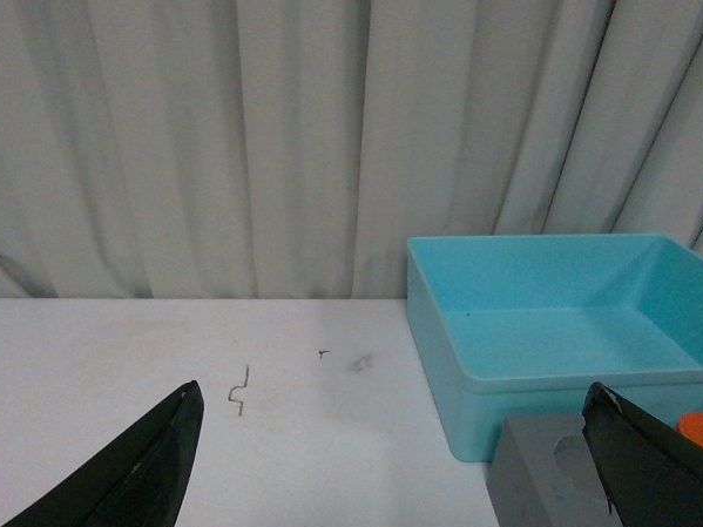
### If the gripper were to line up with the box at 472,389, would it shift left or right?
right

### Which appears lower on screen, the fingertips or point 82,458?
point 82,458

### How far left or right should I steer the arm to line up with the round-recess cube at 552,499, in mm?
118 mm to the right

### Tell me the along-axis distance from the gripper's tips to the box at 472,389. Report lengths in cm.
around 18.2 cm

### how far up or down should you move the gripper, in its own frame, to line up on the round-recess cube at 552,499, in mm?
179 mm down

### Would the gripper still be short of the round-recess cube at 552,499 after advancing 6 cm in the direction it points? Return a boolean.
true

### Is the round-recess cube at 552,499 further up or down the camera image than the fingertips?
down

